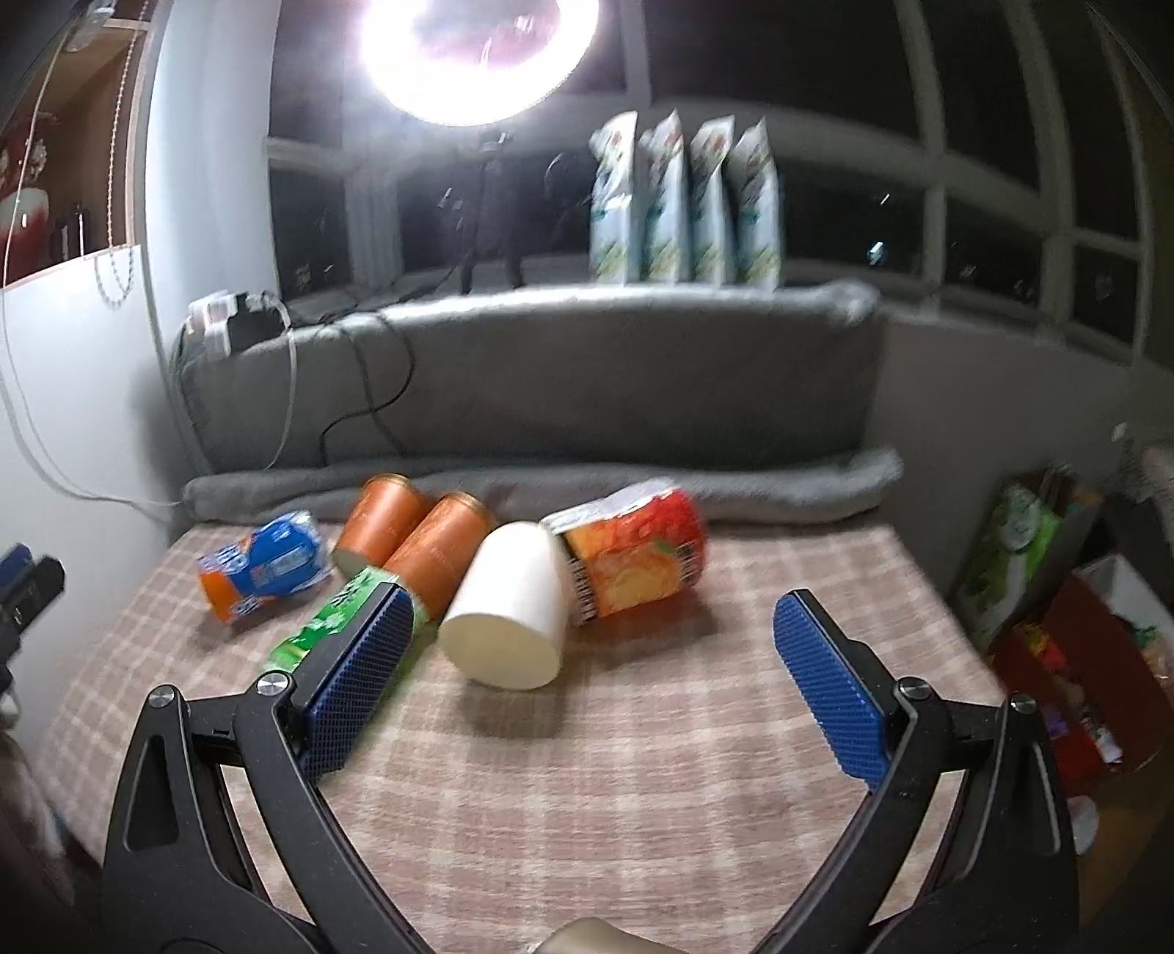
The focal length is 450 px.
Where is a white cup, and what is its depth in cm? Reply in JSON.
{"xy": [503, 630], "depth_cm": 23.4}
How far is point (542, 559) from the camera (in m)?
0.28
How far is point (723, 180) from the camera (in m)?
0.47
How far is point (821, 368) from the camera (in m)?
0.39
